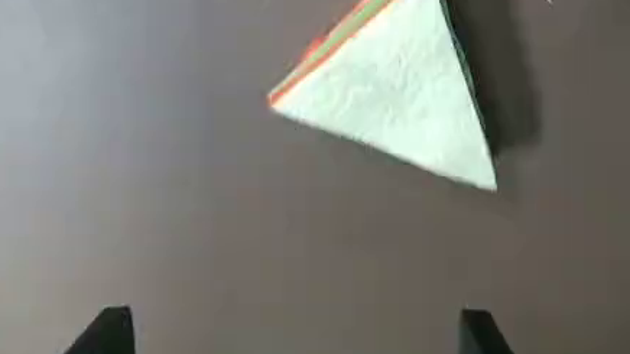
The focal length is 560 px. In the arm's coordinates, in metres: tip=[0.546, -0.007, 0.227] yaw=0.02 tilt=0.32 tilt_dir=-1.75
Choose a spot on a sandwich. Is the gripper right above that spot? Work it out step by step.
Sandwich: pixel (387, 75)
Where the gripper would land: (337, 89)
Error right in the image ~ 0.028 m
Error up in the image ~ 0.007 m
Image right, in the arm's axes = (cos(yaw), sin(yaw)) = (cos(0.02), sin(0.02)) = (1.000, 0.020)
Image up, in the arm's axes = (-sin(yaw), cos(yaw)) = (-0.020, 1.000)
Move = error right * image right + error up * image up = 0.028 * (1.000, 0.020) + 0.007 * (-0.020, 1.000) = (0.028, 0.008) m
New position = tip + move = (0.546, -0.007) + (0.028, 0.008) = (0.574, 0.001) m
Distance to move = sqrt(0.028**2 + 0.008**2) = 0.029 m
Lined up (within 0.02 m)? 0.029 >= 0.02, so no
